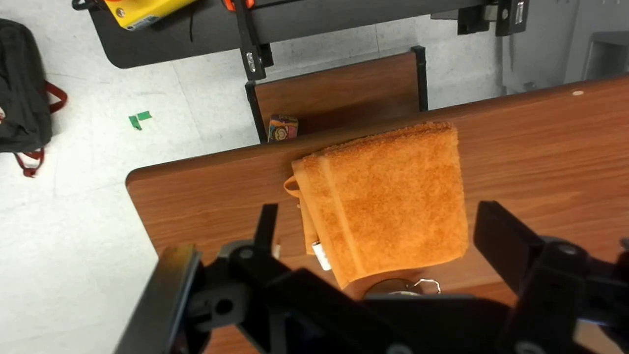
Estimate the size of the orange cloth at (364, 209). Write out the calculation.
Actual size ≈ 17.6 cm
Endpoints: (312, 223), (462, 185)
Size in the image = √((462 - 312)² + (223 - 185)²) = 155 px
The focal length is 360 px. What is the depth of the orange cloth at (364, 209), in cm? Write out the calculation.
Depth = focal length × actual size / size in the image = 360 × 17.6 / 155 = 40.9 cm
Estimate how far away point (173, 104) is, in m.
1.14
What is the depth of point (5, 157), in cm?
121.6
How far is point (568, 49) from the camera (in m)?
0.73
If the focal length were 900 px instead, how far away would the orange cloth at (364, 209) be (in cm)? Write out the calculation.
Depth = focal length × actual size / size in the image = 900 × 17.6 / 155 = 102.2 cm
